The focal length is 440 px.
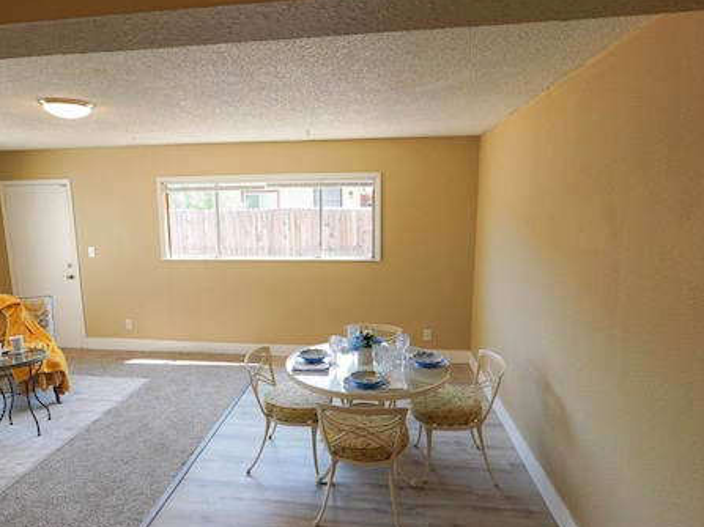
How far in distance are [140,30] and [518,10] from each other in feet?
2.42

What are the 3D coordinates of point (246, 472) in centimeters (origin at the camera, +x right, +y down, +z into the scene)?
(-69, 136, 275)

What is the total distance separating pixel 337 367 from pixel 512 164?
204cm

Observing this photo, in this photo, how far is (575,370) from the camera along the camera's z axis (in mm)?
2316

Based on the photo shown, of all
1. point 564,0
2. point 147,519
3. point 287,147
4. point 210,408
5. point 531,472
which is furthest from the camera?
point 287,147

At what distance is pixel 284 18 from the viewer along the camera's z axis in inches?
34.4

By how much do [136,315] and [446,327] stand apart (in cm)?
366

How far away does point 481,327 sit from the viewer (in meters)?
4.47

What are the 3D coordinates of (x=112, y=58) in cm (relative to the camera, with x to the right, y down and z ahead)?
(-109, -92, 199)

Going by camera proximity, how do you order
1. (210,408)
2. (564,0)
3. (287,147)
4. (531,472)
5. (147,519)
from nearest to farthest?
(564,0)
(147,519)
(531,472)
(210,408)
(287,147)

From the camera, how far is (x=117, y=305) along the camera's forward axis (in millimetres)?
5170

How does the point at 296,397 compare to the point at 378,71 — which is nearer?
the point at 378,71

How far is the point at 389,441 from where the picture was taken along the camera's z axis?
2308mm

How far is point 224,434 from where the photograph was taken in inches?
127

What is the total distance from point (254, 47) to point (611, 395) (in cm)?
212

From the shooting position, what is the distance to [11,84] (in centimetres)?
234

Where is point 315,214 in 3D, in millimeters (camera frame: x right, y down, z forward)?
(-416, -524, 4911)

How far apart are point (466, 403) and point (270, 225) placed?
301cm

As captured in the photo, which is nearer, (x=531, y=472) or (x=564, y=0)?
(x=564, y=0)

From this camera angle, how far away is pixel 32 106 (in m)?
2.85

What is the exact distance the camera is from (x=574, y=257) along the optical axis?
2372 millimetres

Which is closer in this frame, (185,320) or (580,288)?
(580,288)

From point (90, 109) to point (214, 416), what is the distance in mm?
2443
